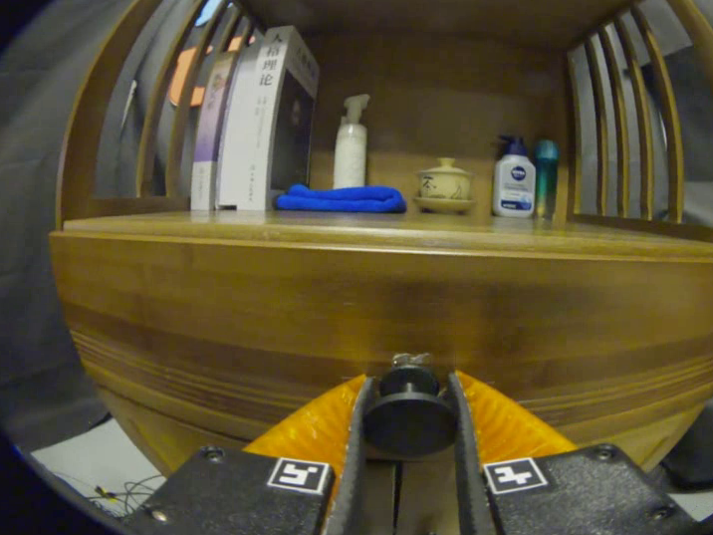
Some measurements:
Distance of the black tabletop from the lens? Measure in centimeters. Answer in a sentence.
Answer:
This image doesn't seem to have a black tabletop in it.
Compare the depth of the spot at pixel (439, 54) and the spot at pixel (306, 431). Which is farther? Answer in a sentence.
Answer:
Of the spot at pixel (439, 54) and the spot at pixel (306, 431), the one with the larger depth is the spot at pixel (439, 54).
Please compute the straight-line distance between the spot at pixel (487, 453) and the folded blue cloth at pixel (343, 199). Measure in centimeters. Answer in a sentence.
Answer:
Between the spot at pixel (487, 453) and the folded blue cloth at pixel (343, 199), the distance is 32.0 cm.
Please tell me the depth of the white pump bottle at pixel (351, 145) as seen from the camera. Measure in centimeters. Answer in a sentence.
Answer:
The camera is separated from the white pump bottle at pixel (351, 145) by 43.1 cm.
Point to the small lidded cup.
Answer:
(444, 184)
